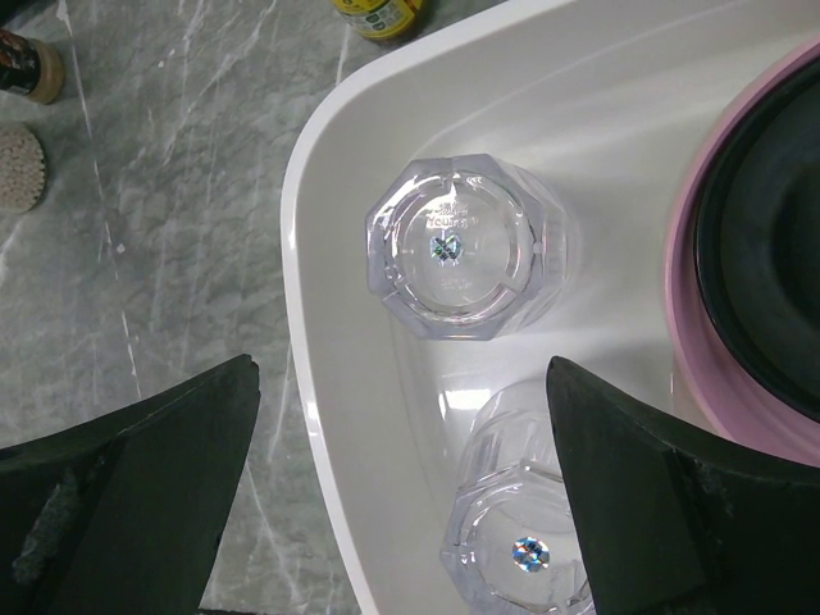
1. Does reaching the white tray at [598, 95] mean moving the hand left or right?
Right
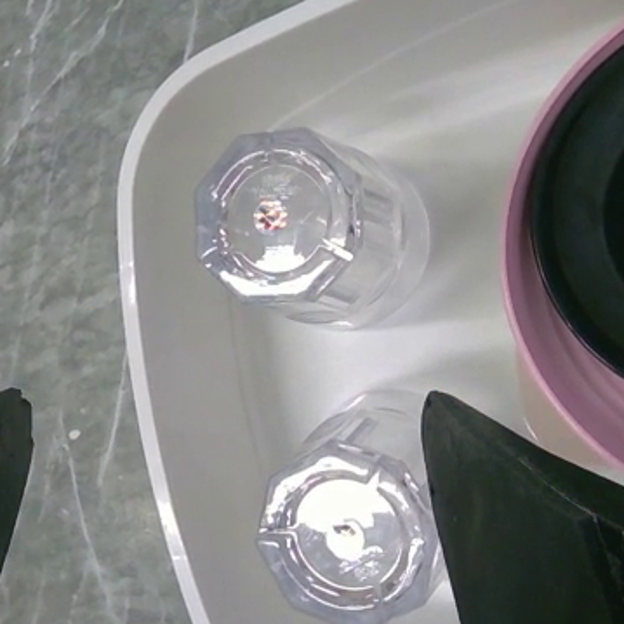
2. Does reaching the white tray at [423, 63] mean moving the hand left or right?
Right
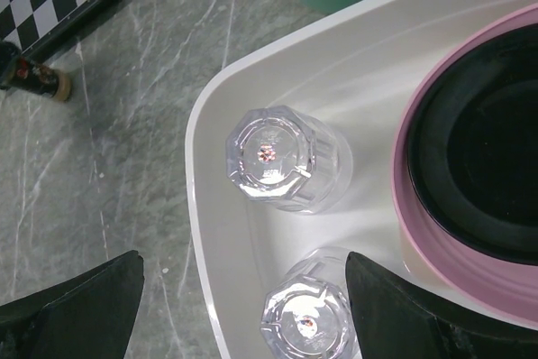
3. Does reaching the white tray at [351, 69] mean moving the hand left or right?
Right
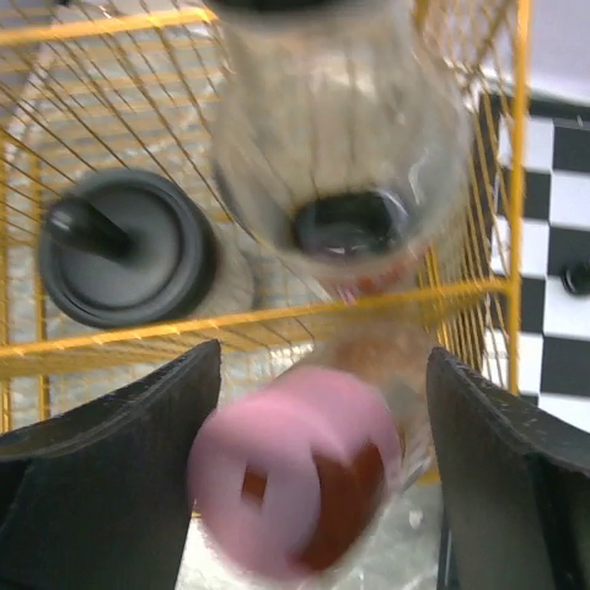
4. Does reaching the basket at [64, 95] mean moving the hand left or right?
Left
